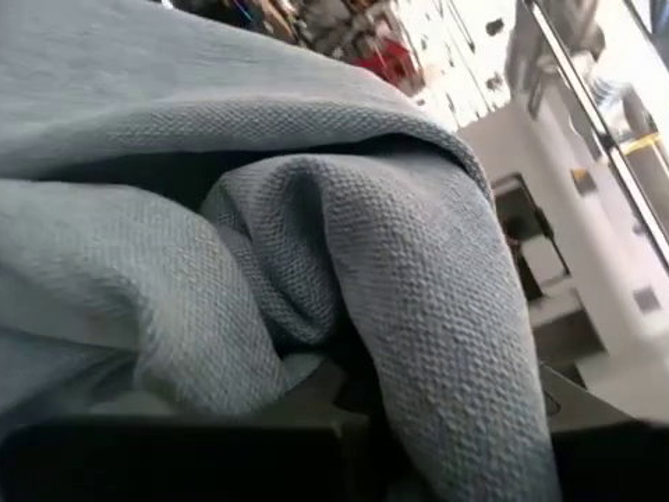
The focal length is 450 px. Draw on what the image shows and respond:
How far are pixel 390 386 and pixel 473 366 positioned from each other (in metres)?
0.013

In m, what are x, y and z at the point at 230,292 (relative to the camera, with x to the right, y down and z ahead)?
(-0.019, 0.008, 0.087)

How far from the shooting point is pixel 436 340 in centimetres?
6.5

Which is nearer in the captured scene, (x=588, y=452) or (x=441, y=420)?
(x=588, y=452)

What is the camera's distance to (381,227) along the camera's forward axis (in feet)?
0.240

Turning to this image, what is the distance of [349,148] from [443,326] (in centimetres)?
4.6

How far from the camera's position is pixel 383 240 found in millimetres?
73

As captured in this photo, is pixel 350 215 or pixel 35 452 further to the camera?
pixel 350 215

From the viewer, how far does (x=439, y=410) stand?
2.47 inches

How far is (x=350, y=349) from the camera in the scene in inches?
3.04

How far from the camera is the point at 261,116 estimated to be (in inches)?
3.69

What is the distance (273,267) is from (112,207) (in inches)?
1.31

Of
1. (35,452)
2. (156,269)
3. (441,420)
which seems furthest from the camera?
(156,269)

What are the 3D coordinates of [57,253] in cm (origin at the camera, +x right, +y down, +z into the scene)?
(-4.9, 0.0, 8.4)

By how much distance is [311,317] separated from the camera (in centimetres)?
9.1

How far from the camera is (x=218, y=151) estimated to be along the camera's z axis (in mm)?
101
